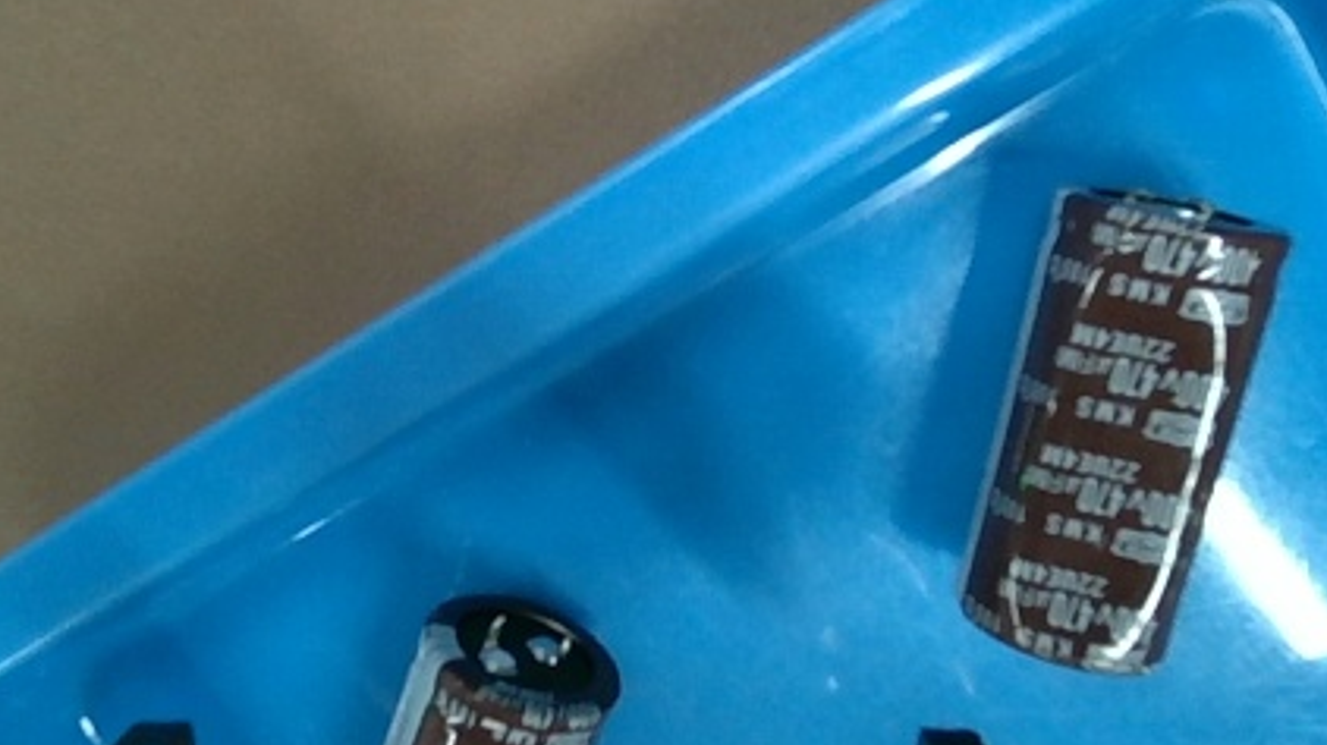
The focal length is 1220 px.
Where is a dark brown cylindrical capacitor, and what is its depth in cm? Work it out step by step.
Location: (1158, 287)
Endpoints: (1014, 399), (1222, 461)
Size in the image = √((1222 − 1014)² + (461 − 399)²) = 217 px
Physical size ≈ 2.6 cm
Depth = focal length × physical size / size in the image = 1220 × 2.6 / 217 = 14.6 cm
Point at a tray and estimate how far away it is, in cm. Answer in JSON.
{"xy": [690, 416], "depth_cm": 18.2}
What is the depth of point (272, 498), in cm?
15.5
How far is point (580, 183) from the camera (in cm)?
17.5
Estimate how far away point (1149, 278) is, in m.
0.148
